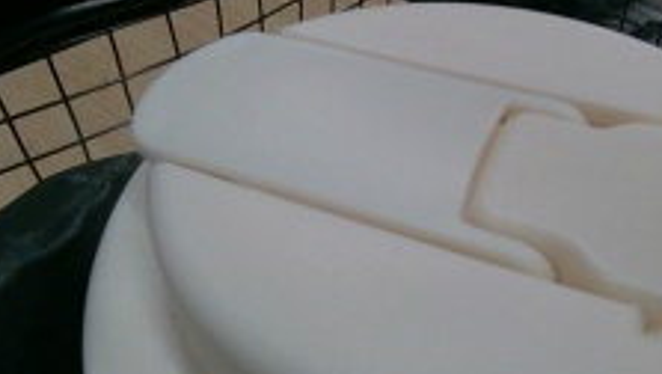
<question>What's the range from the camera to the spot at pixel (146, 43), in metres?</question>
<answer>0.418 metres or so.</answer>
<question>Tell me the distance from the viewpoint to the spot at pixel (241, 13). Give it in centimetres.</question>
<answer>Maybe 43.8 centimetres.</answer>
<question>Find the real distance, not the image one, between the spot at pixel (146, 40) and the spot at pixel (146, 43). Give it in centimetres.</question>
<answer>Roughly 0.4 centimetres.</answer>
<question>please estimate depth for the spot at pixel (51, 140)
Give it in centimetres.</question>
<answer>It's 35.9 centimetres away.</answer>
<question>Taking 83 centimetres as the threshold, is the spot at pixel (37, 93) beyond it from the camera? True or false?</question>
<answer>false</answer>
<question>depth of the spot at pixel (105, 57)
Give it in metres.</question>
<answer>About 0.409 metres.</answer>
